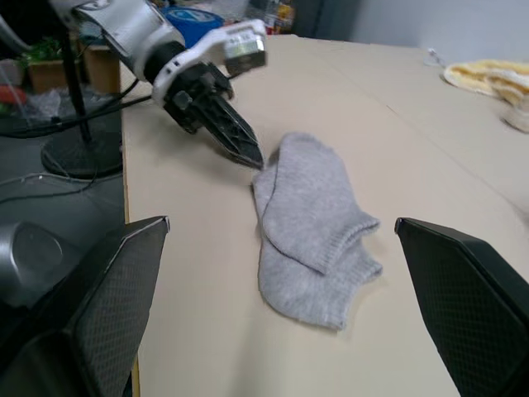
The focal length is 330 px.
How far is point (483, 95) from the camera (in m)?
0.63
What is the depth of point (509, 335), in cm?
5.8
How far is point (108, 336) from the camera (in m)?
0.06
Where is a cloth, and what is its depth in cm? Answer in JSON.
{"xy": [315, 264], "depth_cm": 22.2}
